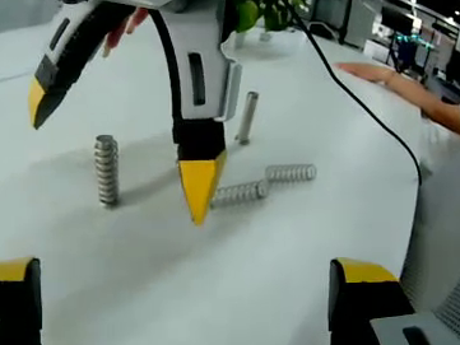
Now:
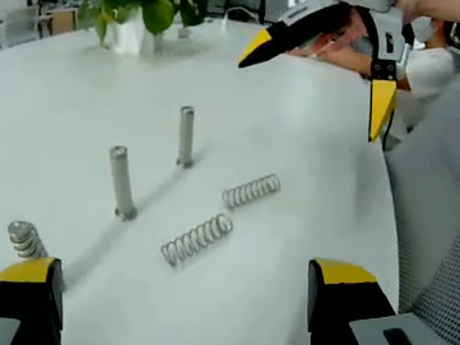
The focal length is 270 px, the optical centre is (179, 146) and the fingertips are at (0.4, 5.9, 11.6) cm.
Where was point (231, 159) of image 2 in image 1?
[282, 147]
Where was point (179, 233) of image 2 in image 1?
[224, 188]
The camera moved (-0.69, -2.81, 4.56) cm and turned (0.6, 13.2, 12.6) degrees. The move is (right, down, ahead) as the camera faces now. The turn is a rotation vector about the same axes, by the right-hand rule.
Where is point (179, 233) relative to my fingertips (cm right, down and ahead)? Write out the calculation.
In image 1: (224, 188)
Lens distortion: small
Corrected for the turn = (224, 188) rotated by (-0.6, -13.2, -12.6) degrees = (170, 186)
Shift in y = 186 - 233 = -47 px
Pixels from centre = 186 - 146 = 40 px
Depth = (focal length × move down - pixels from centre × move ahead) / shift = (270 × (-2.81) - 40 × 4.56) / (-47) = (-758.7 - 182.4) / (-47) = -941.1 / (-47) = 20.0 cm
Right of the camera ≈ 0.0 cm
Down from the camera ≈ 6.7 cm
From the fingertips = (right, down, depth) - fingertips = (0.0, 6.7, 20.0) - (0.4, 5.9, 11.6) = (-0.4, 0.8, 8.4) cm
Would closing now pinch that exact spot? no
